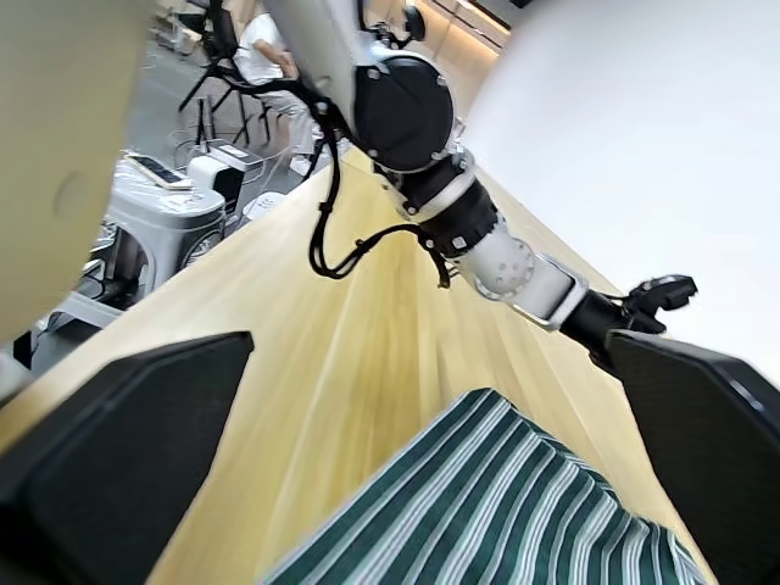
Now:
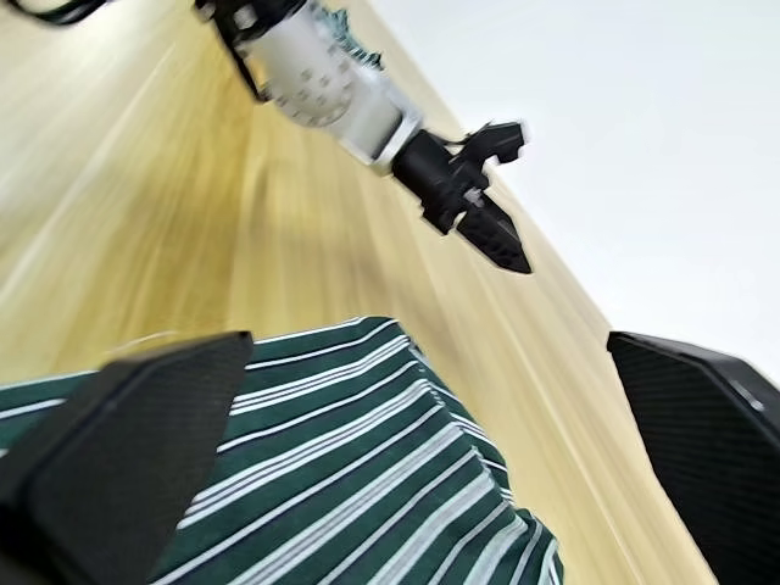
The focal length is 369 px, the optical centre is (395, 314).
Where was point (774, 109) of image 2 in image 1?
out of view
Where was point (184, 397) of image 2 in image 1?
on the gripper
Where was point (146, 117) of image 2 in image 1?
[353, 314]
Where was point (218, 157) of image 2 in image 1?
[400, 336]
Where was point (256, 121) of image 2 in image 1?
[419, 298]
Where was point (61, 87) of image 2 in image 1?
[303, 304]
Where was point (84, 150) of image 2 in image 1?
[321, 351]
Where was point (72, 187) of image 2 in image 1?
[318, 384]
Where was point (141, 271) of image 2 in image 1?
[364, 451]
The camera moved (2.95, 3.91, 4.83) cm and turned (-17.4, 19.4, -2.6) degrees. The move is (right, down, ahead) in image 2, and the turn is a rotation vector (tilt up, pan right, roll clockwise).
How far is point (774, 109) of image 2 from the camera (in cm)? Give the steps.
Same point in image 1: out of view, so can't triangulate
Depth ≈ 58.9 cm
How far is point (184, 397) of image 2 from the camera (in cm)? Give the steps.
Same point in image 1: it moves with the camera, so can't triangulate
Depth ≈ 7.1 cm
